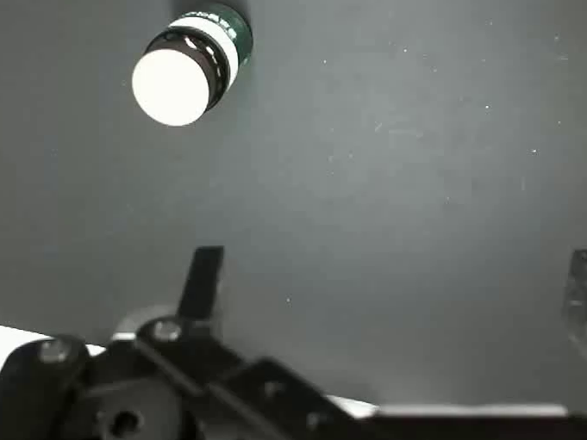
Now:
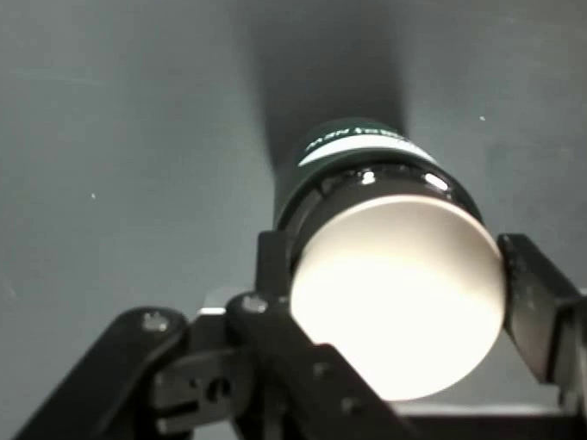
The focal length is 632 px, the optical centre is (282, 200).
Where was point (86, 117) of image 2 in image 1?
[113, 38]
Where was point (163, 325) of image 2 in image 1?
on the gripper
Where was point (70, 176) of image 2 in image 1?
[106, 67]
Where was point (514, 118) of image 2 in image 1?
[336, 56]
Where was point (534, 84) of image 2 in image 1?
[347, 39]
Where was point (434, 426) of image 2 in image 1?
on the gripper
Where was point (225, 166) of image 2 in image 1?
hidden
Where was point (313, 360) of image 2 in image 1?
on the gripper
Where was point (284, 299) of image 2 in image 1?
on the gripper
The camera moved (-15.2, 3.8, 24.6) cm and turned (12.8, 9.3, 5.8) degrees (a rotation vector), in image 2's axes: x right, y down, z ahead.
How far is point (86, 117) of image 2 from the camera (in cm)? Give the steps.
Same point in image 1: (113, 38)
Lens distortion: small
Corrected for the turn = (113, 38) rotated by (-12.8, -9.3, -5.8) degrees = (-5, 201)
Parallax in x = -5 - 86 = -91 px
Pixels from centre = -5 - 282 = -287 px
Depth = (focal length * move right - pixels from centre * move ahead) / parallax = (632 * (-15.2) - (-287) * 24.6) / (-91) = (-9606.4 - (-7060.2)) / (-91) = -2546.2 / (-91) = 28.0 cm
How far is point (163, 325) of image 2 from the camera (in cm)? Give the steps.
Same point in image 1: it moves with the camera, so can't triangulate
Estimated depth ≈ 11.4 cm
